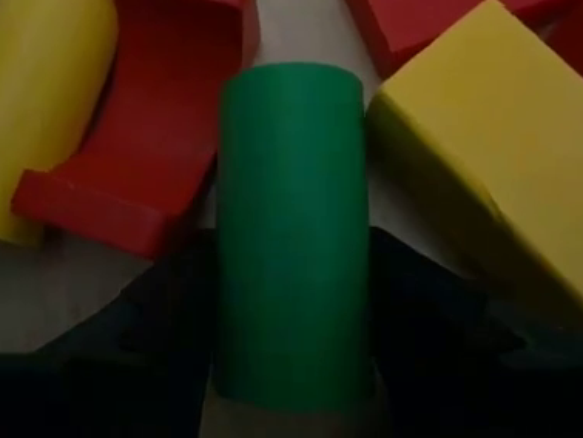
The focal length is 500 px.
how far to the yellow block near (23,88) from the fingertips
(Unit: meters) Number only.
0.063
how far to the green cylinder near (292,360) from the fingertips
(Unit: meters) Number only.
0.033
